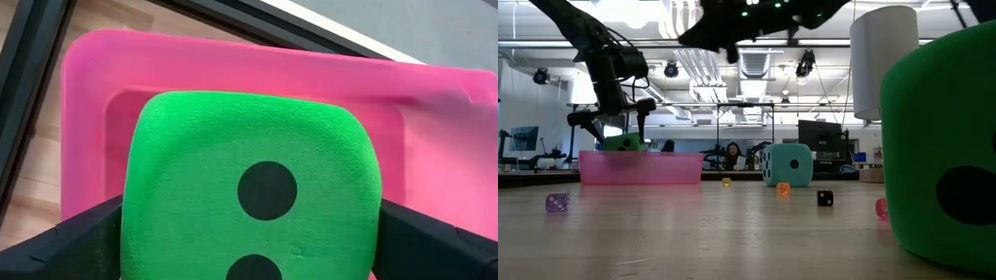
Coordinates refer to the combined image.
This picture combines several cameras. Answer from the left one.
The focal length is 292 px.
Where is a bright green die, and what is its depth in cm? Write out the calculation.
Location: (252, 201)
Endpoints: (123, 200), (378, 200)
Span in the image = 378 − 123 = 255 px
Real span ≈ 7.6 cm
Depth = focal length × real span / span in the image = 292 × 7.6 / 255 = 8.7 cm
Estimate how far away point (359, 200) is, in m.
0.09
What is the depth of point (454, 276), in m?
0.06
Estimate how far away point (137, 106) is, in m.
0.19
